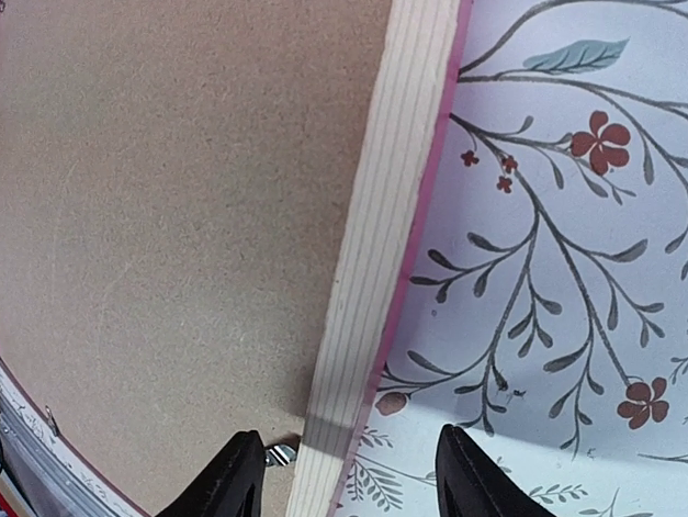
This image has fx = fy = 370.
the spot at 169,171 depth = 112 millimeters.
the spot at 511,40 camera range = 76 millimeters.
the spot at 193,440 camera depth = 137 millimeters.
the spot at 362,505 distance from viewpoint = 123 millimeters.
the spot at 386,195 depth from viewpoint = 82 millimeters.
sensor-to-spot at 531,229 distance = 85 millimeters.
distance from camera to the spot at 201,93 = 102 millimeters.
